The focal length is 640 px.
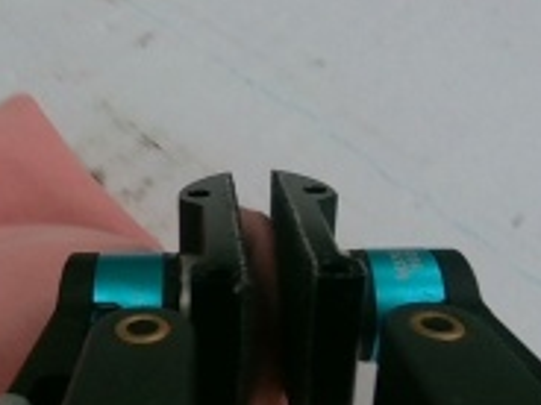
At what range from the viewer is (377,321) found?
0.275ft

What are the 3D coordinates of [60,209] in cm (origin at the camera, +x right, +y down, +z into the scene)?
(-5.5, 0.2, 16.1)

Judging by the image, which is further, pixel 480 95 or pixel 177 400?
pixel 480 95

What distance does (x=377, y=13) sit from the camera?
0.743 ft

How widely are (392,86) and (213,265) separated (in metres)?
0.136

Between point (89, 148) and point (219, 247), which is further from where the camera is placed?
point (89, 148)

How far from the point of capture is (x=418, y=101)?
0.202m

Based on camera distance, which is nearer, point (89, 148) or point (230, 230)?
point (230, 230)

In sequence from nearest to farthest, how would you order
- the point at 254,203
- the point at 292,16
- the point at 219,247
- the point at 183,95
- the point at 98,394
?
the point at 98,394, the point at 219,247, the point at 254,203, the point at 183,95, the point at 292,16

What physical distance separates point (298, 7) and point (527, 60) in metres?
0.076

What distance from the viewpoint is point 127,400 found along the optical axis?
0.058 metres

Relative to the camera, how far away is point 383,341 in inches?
2.91

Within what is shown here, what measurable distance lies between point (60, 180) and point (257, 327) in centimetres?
9.1

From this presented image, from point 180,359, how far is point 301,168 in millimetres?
120

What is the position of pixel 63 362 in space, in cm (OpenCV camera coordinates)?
(-2.4, 1.8, 7.1)

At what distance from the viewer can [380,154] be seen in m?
0.187

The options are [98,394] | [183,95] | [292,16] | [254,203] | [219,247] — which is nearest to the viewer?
[98,394]

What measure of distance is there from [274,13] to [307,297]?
0.159 metres

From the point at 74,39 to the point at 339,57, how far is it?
0.283 ft

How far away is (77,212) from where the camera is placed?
0.529 ft

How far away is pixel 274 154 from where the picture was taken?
0.184m

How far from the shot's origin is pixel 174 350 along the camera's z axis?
0.066m

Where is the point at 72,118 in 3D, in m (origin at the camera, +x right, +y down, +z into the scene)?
(-0.059, -0.025, 0.186)
